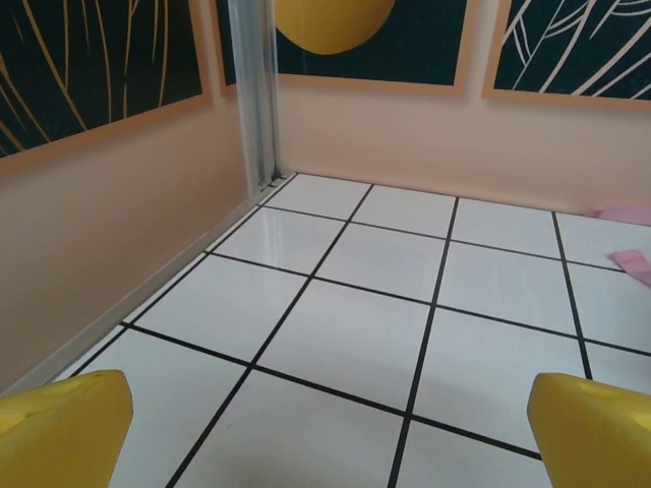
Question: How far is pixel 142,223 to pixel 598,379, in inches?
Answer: Roughly 14.7 inches

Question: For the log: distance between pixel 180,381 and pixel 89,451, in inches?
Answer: Roughly 6.9 inches

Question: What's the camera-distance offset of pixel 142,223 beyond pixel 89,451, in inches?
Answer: Roughly 11.5 inches

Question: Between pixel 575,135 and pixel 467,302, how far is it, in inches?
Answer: Roughly 9.8 inches

